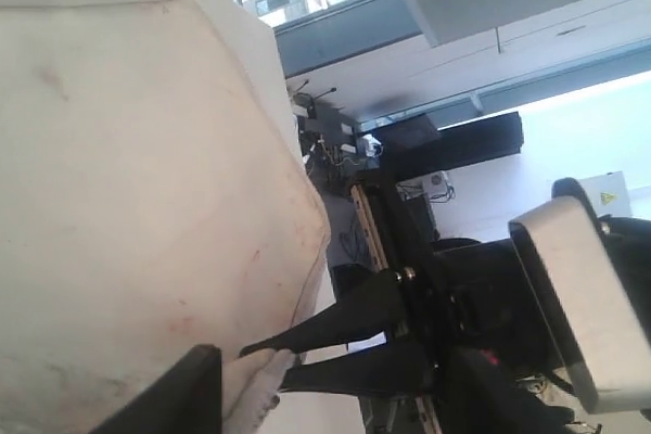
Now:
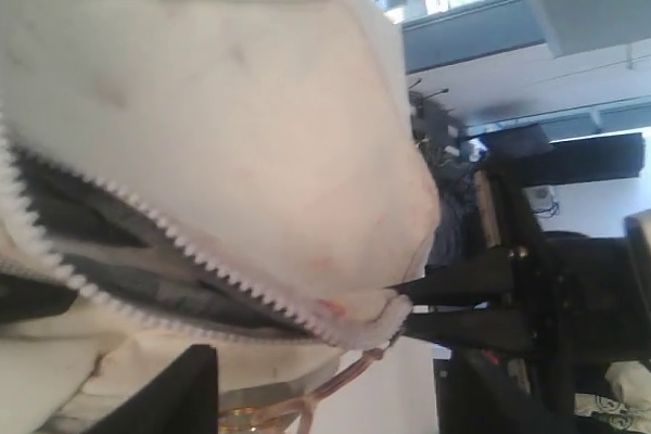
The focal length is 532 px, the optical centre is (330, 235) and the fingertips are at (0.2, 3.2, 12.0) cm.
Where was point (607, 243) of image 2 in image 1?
[495, 250]
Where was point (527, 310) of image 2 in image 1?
[423, 340]
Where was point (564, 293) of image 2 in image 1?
[458, 314]
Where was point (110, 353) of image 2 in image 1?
out of view
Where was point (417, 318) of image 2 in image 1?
[300, 374]
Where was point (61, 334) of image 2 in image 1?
out of view
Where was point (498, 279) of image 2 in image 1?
[389, 308]
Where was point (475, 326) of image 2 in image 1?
[372, 368]
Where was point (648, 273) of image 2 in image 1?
[540, 282]
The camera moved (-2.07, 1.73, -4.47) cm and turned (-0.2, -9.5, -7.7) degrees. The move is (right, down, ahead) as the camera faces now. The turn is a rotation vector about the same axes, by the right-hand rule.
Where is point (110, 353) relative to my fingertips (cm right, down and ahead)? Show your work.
In image 1: out of view, so can't triangulate
Depth: about 20.5 cm
Right of the camera = (x - centre x) * depth / focal length = (110 - 330) * 20.5 / 532 = -8.5 cm
Down from the camera = (y - centre y) * depth / focal length = (353 - 235) * 20.5 / 532 = 4.5 cm
From the fingertips = (right, down, depth) - fingertips = (-8.5, 4.5, 20.5) - (0.2, 3.2, 12.0) = (-8.7, 1.3, 8.5) cm
Would the fingertips close on that exact spot? no
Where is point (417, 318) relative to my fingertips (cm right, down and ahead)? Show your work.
In image 1: (300, 374)
Lens distortion: small
Corrected for the turn = (300, 374) rotated by (0.2, 9.5, 7.7) degrees = (370, 373)
Shift in y = 373 - 318 = 55 px
Pixels from centre = 373 - 235 = 138 px
Depth = (focal length * move down - pixels from centre * move ahead) / shift = (532 * 1.73 - 138 * (-4.47)) / 55 = (920.36 - (-616.86)) / 55 = 1537.22 / 55 = 27.9 cm
Right of the camera = (x - centre x) * depth / focal length = (417 - 330) * 27.9 / 532 = 4.6 cm
Down from the camera = (y - centre y) * depth / focal length = (318 - 235) * 27.9 / 532 = 4.4 cm
From the fingertips = (right, down, depth) - fingertips = (4.6, 4.4, 27.9) - (0.2, 3.2, 12.0) = (4.4, 1.2, 15.9) cm
Would the fingertips close on that exact spot? no
